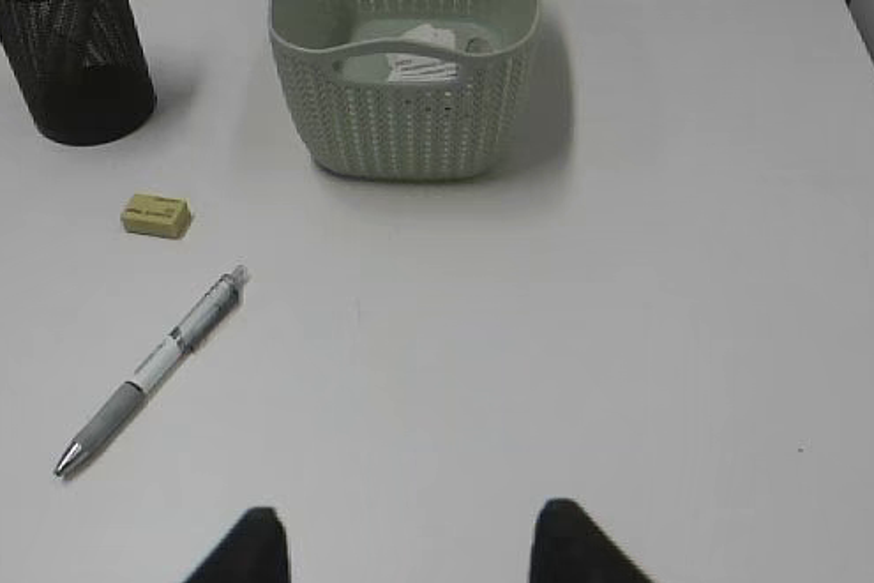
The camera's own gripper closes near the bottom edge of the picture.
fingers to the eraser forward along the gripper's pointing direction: 390 millimeters
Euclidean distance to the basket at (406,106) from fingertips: 393 millimeters
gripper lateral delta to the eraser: left 136 millimeters
